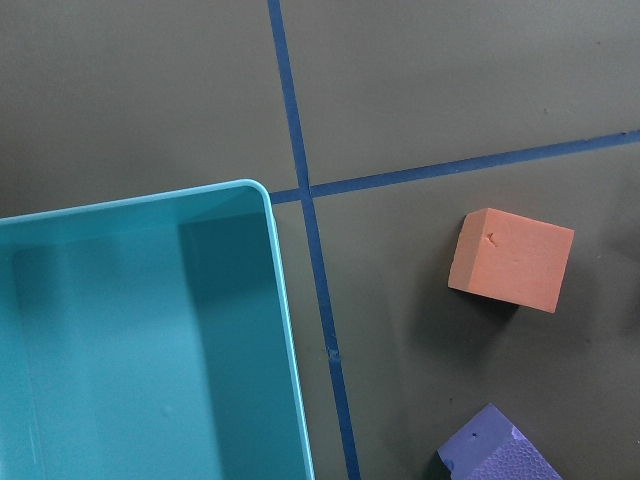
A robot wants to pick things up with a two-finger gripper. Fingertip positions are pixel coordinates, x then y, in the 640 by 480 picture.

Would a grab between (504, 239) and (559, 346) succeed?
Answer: No

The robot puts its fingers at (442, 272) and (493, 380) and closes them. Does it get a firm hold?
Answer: No

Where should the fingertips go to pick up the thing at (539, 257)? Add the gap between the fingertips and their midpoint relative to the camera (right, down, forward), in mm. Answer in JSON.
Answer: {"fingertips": [[461, 303], [542, 216]], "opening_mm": 90, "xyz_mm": [137, 13, 351]}

